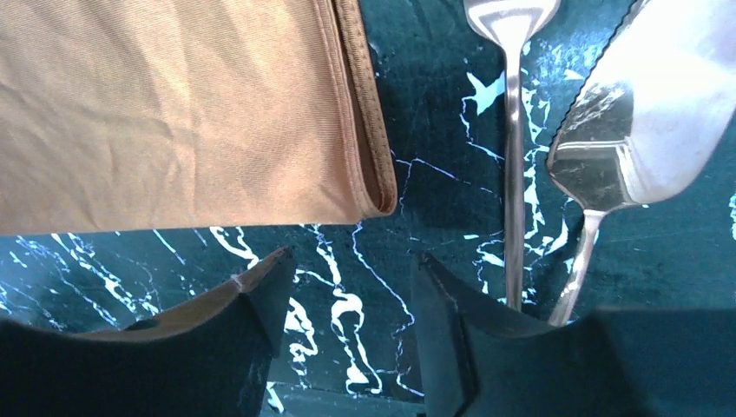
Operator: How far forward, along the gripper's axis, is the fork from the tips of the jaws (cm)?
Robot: 3.0
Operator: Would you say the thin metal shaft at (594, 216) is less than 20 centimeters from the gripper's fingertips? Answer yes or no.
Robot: yes
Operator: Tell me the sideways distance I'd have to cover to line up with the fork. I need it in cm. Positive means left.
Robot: -4.9
